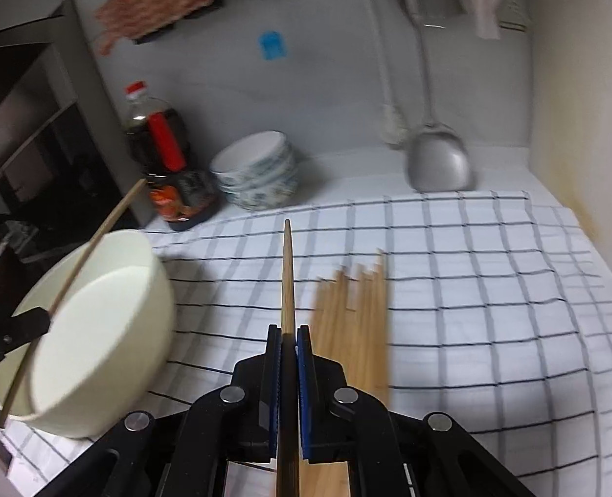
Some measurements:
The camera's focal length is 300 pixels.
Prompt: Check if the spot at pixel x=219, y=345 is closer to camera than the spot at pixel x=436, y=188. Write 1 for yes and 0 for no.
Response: 1

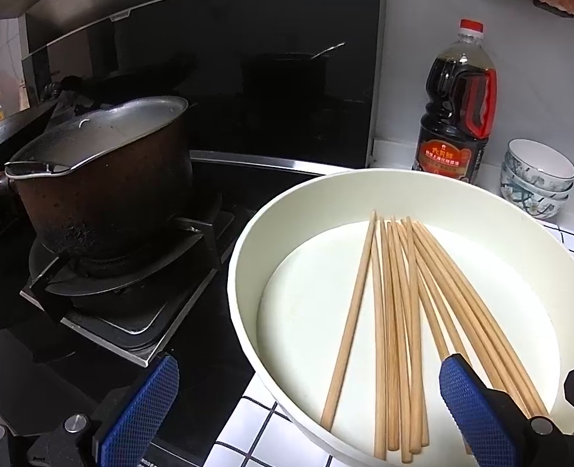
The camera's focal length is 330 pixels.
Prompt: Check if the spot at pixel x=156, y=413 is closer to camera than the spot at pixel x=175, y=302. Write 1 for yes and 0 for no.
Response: 1

